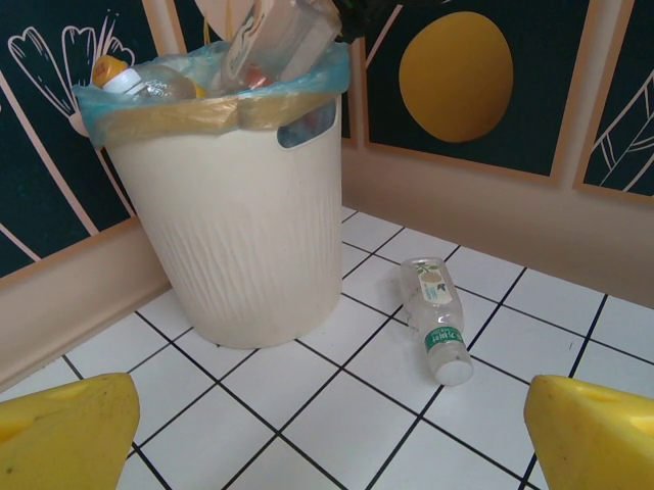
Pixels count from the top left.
Q1. In the wrist camera, up or down from the end effector centerline, how far is the yellow cap near column 107, row 66?
A1. up by 58 mm

Q2. is the bin near column 239, row 209 on the gripper's right side
Reply YES or NO.
A2. NO

Q3. Measure the gap from the fingertips to the bottle near column 430, row 298.
A3. around 379 mm

Q4. if the hand moves 130 mm straight ahead, does it still fall short of the bin near column 239, row 209
Reply YES or NO.
A4. YES

Q5. Determine the axial distance between the fingertips and the yellow cap near column 107, row 66.
A5. around 309 mm

Q6. Would a move to the left bring the gripper in line with the yellow cap near column 107, row 66? Reply YES or NO.
A6. YES

